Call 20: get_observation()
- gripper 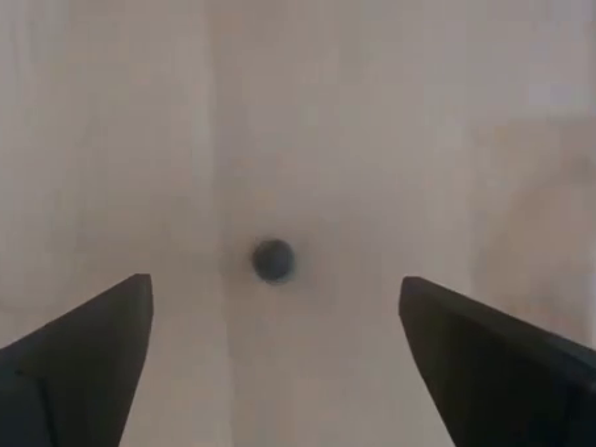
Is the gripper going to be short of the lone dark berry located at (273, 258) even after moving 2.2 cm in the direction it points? yes
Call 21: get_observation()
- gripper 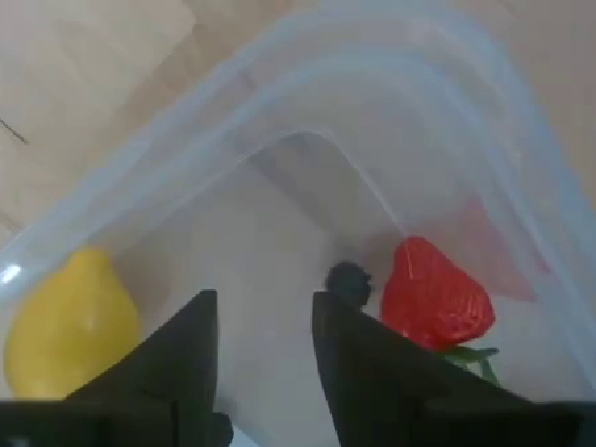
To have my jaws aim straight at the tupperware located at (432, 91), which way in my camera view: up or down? up
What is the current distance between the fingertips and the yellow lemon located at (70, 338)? 6.6 cm
